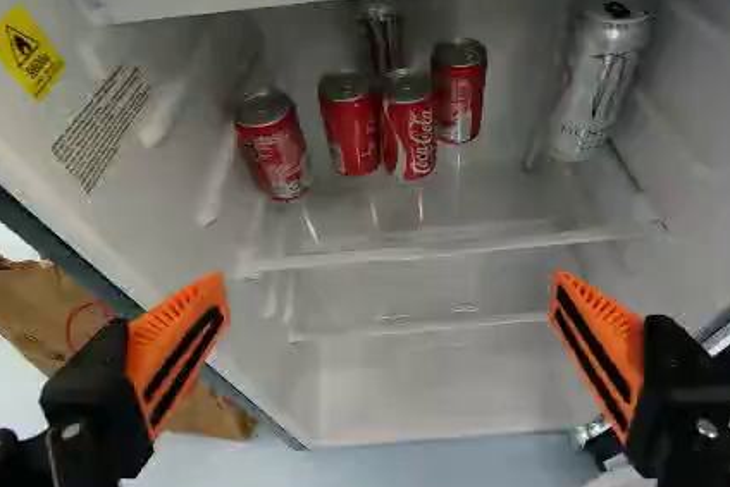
- If the image were flipped left-to-right, on which side of the red can near (346, 93) would the silver can near (612, 30) be, right or left?
1: left
2: right
- 1
- With y measured upward from the image's bottom edge, is the y of the silver can near (612, 30) greater than the y of the silver lid?
1: no
2: yes
- 2
- In image terms, which way, right or left, should the gripper shift to go from the silver can near (612, 30) over to the red can near (346, 93)?
1: right
2: left
- 2
